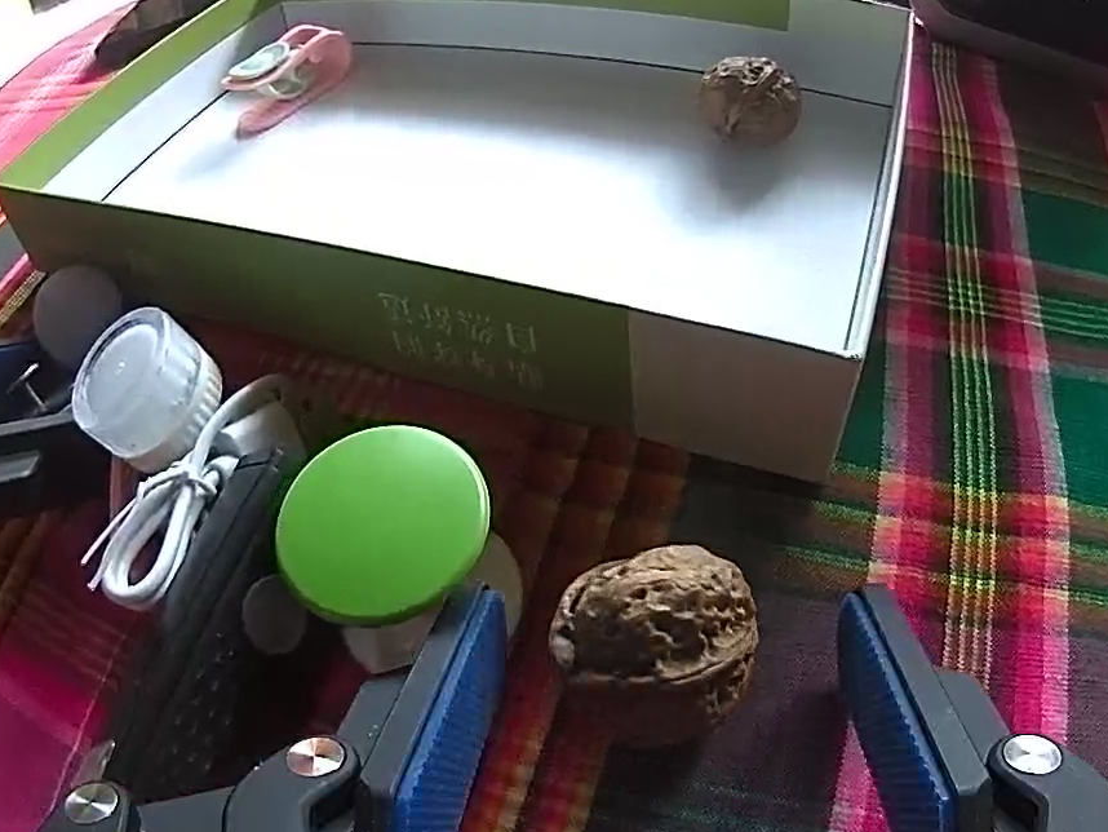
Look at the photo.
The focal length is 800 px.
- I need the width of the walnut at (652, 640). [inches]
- 1.1 in
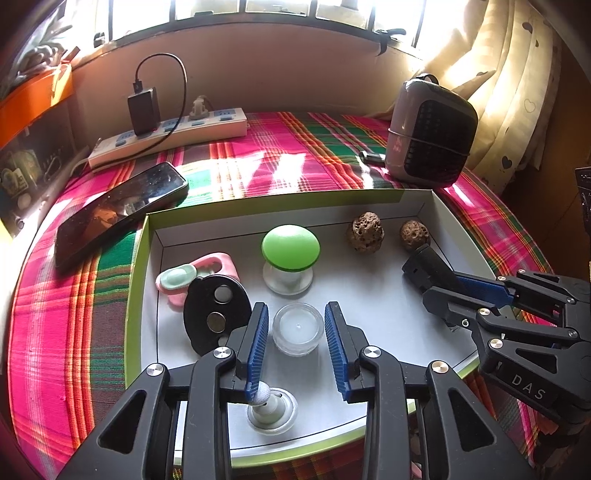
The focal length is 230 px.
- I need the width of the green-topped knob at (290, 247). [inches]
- 1.3 in
